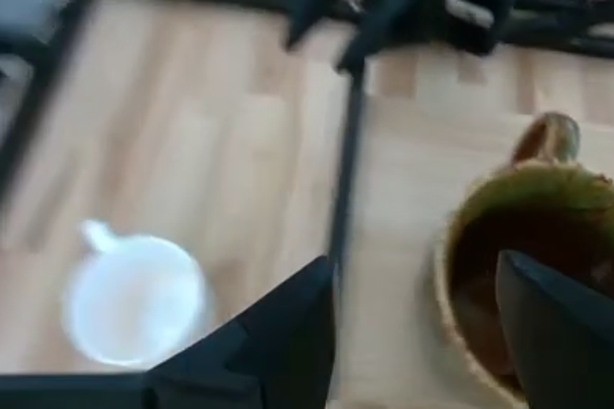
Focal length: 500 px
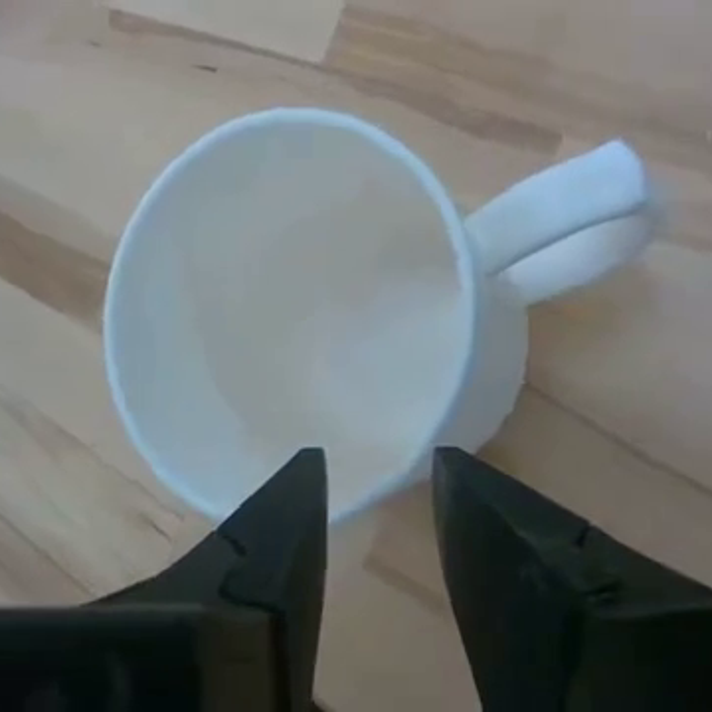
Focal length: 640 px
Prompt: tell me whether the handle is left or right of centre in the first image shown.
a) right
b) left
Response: b) left

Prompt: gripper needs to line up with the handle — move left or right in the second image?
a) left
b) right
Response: b) right

